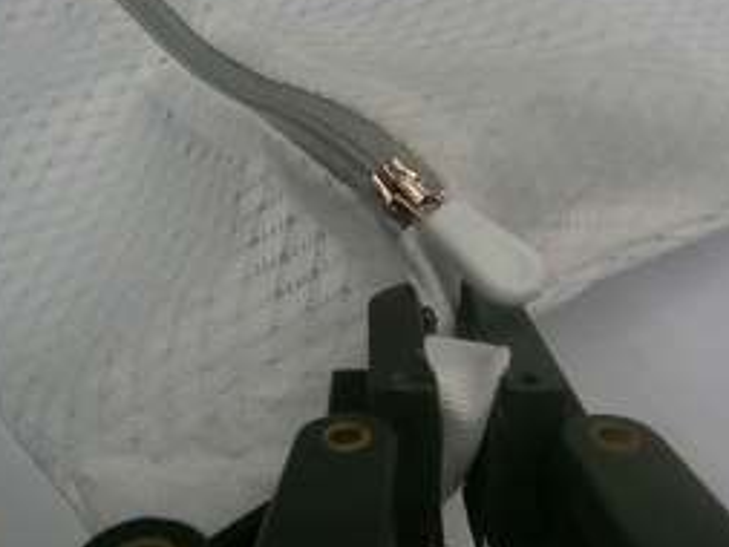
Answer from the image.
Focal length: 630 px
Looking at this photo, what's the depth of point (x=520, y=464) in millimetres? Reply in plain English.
Point (x=520, y=464) sits about 73 mm away.

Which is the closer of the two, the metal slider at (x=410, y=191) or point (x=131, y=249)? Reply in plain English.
The metal slider at (x=410, y=191) is the nearer one.

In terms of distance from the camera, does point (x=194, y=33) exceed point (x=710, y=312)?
Yes.

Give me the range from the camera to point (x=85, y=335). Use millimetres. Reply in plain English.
Roughly 130 mm.

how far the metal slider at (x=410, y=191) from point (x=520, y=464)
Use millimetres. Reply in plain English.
I'd say 47 mm.

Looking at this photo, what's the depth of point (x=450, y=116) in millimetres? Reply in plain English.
Somewhere near 149 mm.

